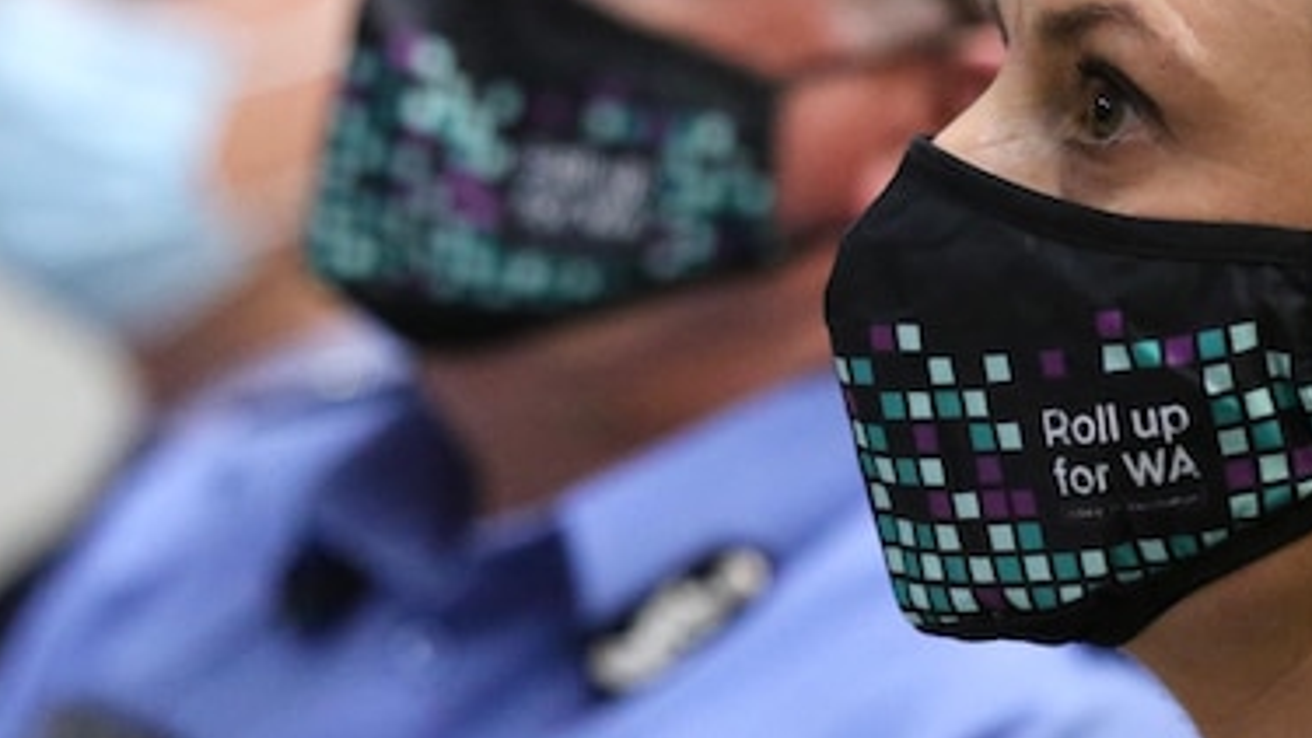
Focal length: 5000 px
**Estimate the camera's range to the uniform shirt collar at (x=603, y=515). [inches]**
I'd estimate 46.3 in.

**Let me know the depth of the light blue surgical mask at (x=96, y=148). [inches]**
The light blue surgical mask at (x=96, y=148) sits about 64.6 in away.

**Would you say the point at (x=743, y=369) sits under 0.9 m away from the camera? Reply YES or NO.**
NO

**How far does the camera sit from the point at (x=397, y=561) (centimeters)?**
Estimated at 125.0 cm.

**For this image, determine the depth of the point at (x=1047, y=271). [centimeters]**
It's about 86.9 cm away.

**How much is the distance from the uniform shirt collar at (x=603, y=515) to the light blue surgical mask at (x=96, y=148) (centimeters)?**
Around 50.2 cm, point to point.

